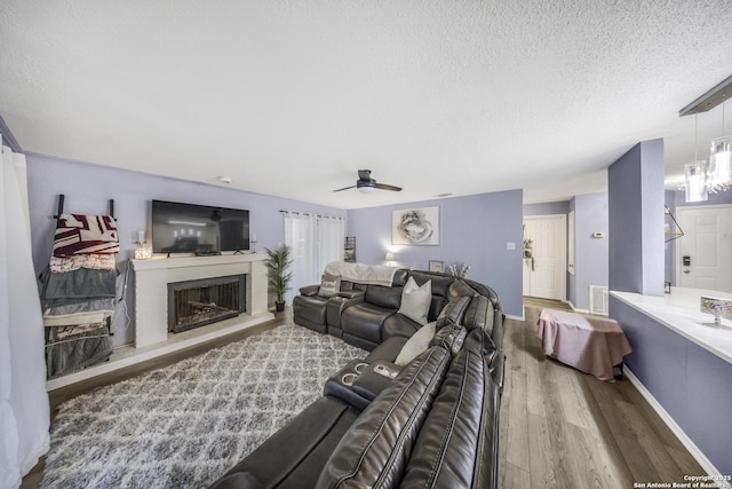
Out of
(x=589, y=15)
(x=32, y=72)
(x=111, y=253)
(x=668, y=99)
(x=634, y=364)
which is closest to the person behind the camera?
(x=589, y=15)

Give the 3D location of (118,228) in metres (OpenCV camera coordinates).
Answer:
(-3.07, -0.20, 2.82)

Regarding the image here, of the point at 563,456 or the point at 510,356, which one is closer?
the point at 563,456

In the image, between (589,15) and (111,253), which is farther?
(111,253)

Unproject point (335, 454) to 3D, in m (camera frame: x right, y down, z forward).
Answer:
(-0.08, 0.56, 0.61)

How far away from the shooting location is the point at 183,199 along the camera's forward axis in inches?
133

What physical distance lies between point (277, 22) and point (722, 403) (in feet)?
10.0

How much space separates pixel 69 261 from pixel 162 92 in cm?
235

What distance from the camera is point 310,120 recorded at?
1696 mm

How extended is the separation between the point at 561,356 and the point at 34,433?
4.35 metres

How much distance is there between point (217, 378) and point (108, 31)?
8.40 ft

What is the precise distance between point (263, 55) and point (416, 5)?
0.73 meters

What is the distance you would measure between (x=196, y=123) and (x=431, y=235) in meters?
4.21

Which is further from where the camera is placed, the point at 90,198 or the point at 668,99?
the point at 90,198

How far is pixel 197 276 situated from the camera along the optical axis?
3.35 m

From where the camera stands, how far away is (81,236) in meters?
2.44

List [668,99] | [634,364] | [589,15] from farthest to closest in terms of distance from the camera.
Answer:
[634,364] → [668,99] → [589,15]

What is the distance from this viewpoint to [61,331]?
7.44 ft

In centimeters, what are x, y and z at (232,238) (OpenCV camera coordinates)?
(-219, -9, 375)

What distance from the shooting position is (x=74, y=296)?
2295 millimetres

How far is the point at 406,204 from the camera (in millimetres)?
5242

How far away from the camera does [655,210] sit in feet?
6.64

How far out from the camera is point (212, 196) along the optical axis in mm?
3668
